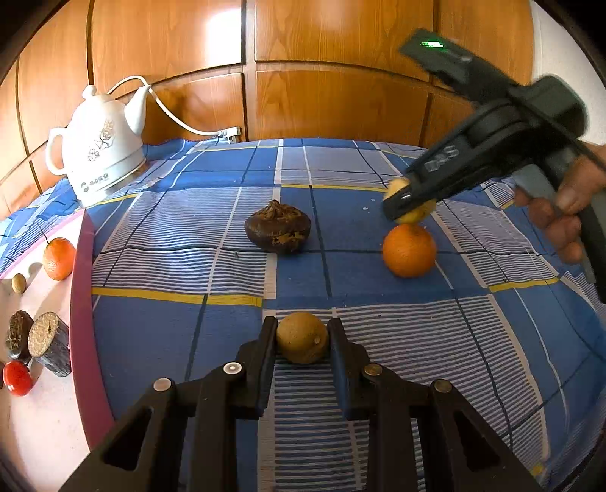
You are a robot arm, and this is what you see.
Out of the spot at pixel (200,296) and the spot at pixel (378,425), which is closer in? -> The spot at pixel (378,425)
Does the spot at pixel (202,341) lie beyond 6 centimetres of the camera? -> Yes
Which sits in front relative to the camera, the spot at pixel (345,306) or the spot at pixel (452,276)? -> The spot at pixel (345,306)
What depth does the camera see the spot at pixel (259,282) at in cm? -> 14.8 centimetres
